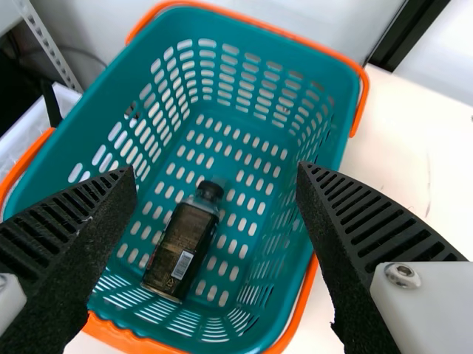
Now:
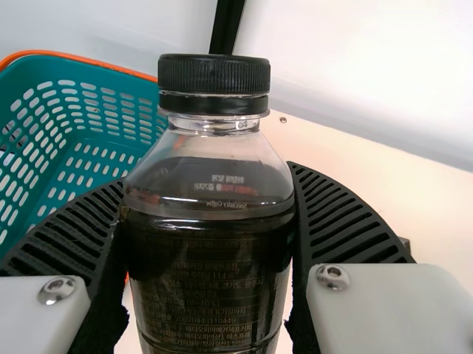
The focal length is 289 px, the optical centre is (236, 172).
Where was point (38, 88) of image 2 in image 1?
[178, 46]
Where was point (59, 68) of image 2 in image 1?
[202, 25]
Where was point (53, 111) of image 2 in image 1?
[185, 76]
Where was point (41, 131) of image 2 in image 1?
[171, 98]
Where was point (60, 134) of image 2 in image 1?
[186, 103]
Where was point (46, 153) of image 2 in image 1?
[172, 123]
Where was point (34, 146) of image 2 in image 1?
[163, 114]
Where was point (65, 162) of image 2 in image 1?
[186, 135]
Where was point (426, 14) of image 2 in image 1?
out of view
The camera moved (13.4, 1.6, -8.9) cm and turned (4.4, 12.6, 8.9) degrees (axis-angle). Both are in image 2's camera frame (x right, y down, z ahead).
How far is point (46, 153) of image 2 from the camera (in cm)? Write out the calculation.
Match in image 1: (172, 123)
Lens distortion: small
With the camera's turn undone = (172, 123) rotated by (-4.4, -12.6, -8.9) degrees = (96, 159)
Shift in x = 96 - 46 = 50 px
Pixels from centre = 96 - 236 = -140 px
Depth = (focal length × move right - pixels from centre × move ahead) / shift = (289 × 13.4 - (-140) × (-8.9)) / 50 = (3872.6 - 1246) / 50 = 2626.6 / 50 = 52.5 cm
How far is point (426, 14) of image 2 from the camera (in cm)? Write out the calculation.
Match in image 1: out of view, so can't triangulate
Estimated depth ≈ 42.7 cm
